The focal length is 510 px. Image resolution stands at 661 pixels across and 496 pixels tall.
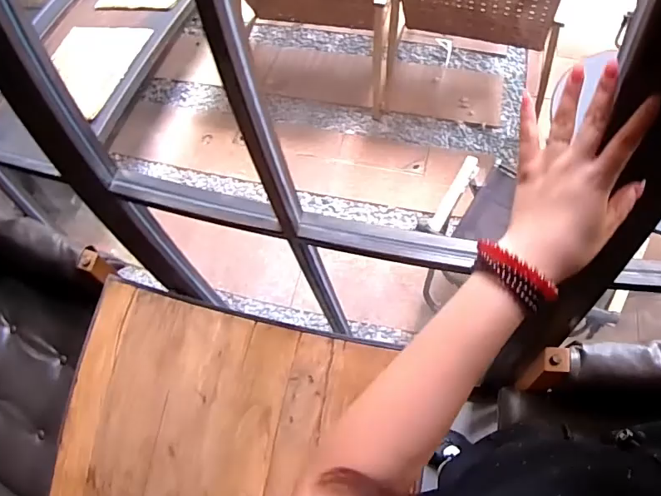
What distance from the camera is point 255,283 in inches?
68.23

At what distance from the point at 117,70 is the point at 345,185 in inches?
36.90

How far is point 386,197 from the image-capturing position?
1859 millimetres

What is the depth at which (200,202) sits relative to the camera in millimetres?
737

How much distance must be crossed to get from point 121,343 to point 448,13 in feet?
5.095

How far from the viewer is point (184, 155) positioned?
6.605 ft

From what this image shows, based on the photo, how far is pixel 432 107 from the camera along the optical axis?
201.8cm

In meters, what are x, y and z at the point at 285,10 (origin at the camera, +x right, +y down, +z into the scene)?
(-0.208, -0.884, 1.815)

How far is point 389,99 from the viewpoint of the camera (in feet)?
6.793

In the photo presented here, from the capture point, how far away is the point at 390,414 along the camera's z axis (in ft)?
1.054

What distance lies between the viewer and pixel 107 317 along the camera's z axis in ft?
2.885

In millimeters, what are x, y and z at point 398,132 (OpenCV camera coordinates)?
(265, -458, 1987)

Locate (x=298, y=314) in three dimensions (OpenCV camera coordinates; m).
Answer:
(-0.108, 0.216, 1.666)

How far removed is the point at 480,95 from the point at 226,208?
5.315ft

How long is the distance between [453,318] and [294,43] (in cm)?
219.9

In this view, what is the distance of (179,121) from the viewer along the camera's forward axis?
209.5 cm
